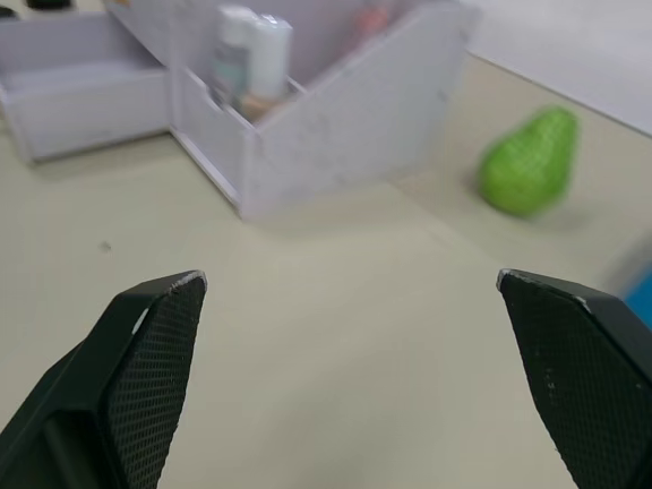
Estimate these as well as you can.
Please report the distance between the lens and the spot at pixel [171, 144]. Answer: ~366 mm
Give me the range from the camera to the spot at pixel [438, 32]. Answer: ~312 mm
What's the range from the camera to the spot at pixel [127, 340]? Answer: ~65 mm
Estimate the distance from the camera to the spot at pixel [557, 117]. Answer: ~342 mm
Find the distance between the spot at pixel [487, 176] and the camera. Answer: ~357 mm
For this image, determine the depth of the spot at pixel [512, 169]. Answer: ~342 mm
